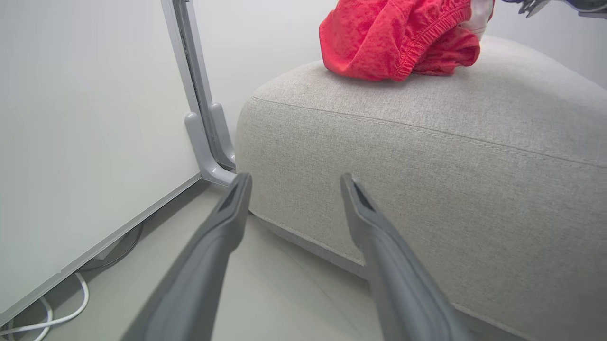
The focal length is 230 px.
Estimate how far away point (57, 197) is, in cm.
36.9
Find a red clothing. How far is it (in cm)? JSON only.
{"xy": [380, 38], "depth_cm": 26.6}
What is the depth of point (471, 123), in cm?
23.3
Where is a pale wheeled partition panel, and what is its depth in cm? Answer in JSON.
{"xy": [70, 118], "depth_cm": 36.3}
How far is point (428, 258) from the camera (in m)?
0.28
